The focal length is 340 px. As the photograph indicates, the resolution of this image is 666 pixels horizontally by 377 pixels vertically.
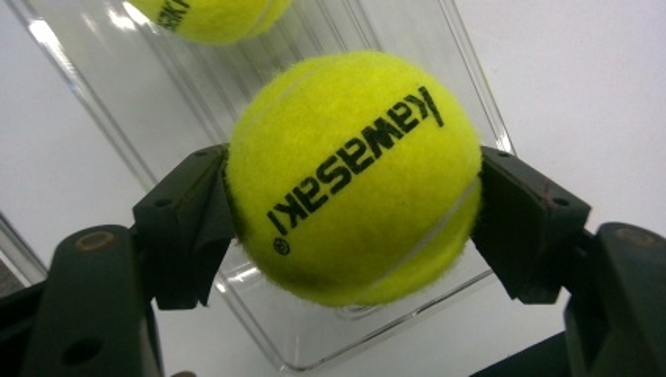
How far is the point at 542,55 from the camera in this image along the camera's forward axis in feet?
0.556

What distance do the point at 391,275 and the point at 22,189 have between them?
182 mm

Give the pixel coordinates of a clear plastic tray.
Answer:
(440, 71)

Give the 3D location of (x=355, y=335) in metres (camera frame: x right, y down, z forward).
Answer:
(0.013, 0.086, 0.199)

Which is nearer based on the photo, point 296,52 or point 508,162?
point 508,162

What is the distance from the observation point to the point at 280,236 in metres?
0.082

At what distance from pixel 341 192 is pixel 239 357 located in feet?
0.534

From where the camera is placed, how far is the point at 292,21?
15.4 centimetres

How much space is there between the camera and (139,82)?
15.5 cm

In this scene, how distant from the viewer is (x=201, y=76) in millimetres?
157

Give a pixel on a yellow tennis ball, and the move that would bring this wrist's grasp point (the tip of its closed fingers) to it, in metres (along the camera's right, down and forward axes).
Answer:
(354, 176), offset (0.000, 0.002, -0.033)

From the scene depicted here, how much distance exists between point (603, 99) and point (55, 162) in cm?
27.7

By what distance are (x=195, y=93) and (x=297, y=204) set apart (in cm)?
10.9

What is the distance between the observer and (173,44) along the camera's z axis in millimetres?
152

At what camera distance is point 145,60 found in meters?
0.153

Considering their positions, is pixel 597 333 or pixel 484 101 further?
pixel 484 101

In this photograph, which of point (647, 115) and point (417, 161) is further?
point (647, 115)

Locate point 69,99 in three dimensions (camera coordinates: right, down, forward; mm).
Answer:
(-120, -41, 154)

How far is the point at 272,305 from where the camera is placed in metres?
0.189
